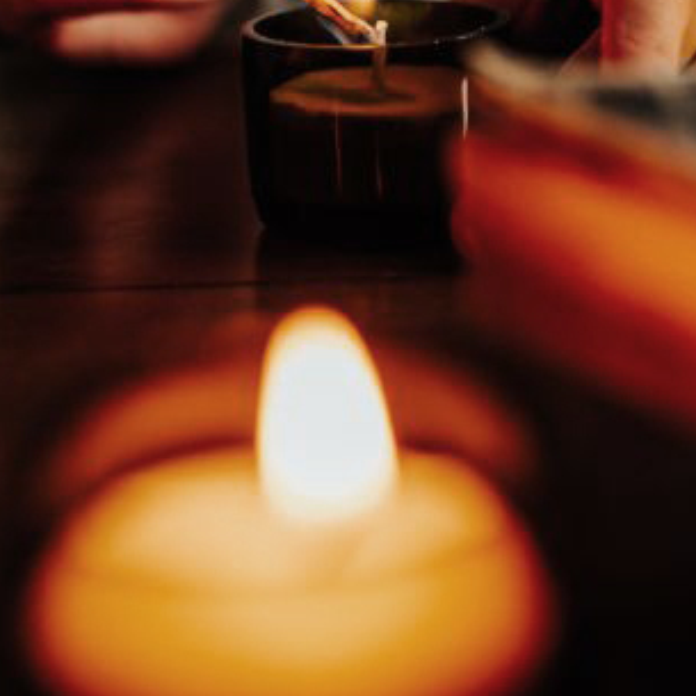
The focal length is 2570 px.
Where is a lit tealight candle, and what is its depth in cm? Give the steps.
Position in the image: (293, 578)
Endpoints: (23, 619), (525, 541)
Span in the image = sqrt((525 - 23)^2 + (619 - 541)^2) = 508 px
Actual span: about 4.9 cm
Depth = focal length * actual span / span in the image = 2570 * 4.9 / 508 = 24.8 cm
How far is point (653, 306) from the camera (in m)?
0.289
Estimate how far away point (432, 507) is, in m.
0.274
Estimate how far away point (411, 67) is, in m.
0.404
